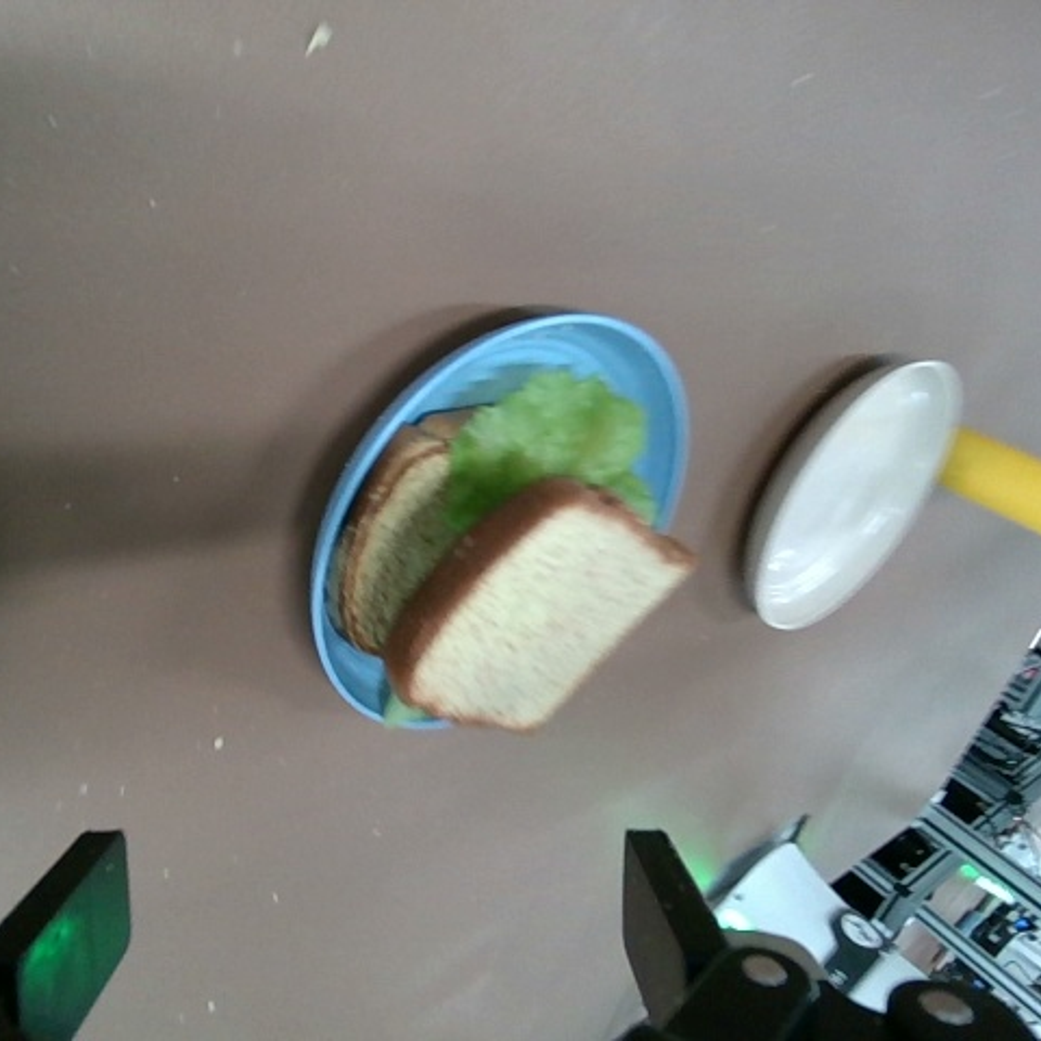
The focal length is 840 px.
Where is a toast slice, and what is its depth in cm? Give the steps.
Pixel: (558, 573)
Endpoints: (426, 710), (623, 506)
Span in the image = sqrt((623 - 426)^2 + (710 - 506)^2) = 284 px
Actual span ≈ 10.6 cm
Depth = focal length * actual span / span in the image = 840 * 10.6 / 284 = 31.4 cm
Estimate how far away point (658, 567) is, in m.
0.348
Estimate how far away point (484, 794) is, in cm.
51.0
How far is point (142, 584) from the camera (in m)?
0.295
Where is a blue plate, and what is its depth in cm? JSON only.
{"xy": [590, 345], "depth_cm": 35.1}
